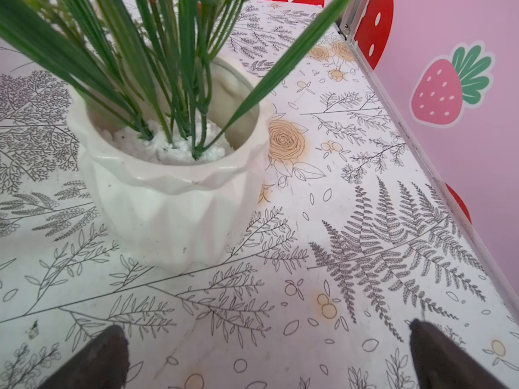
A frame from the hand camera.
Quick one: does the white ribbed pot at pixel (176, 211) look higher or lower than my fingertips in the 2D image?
higher
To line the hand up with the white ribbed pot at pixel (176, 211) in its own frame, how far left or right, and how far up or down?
left: 3.8 cm, then up: 2.5 cm
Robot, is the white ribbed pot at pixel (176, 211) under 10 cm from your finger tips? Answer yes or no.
yes
